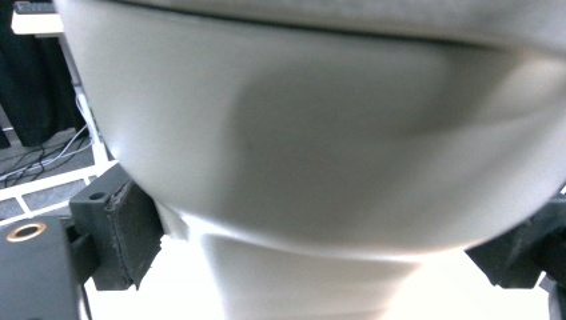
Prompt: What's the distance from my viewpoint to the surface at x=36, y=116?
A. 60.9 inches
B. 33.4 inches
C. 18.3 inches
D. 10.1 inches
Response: A

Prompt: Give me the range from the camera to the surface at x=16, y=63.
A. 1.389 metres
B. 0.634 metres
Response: A

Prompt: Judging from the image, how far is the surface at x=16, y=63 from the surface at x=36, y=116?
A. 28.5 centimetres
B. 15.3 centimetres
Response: A

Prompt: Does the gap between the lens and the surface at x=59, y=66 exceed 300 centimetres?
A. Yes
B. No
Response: B

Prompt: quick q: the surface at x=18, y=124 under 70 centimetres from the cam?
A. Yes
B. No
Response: B

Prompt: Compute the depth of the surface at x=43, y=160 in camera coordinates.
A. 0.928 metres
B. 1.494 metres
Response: B

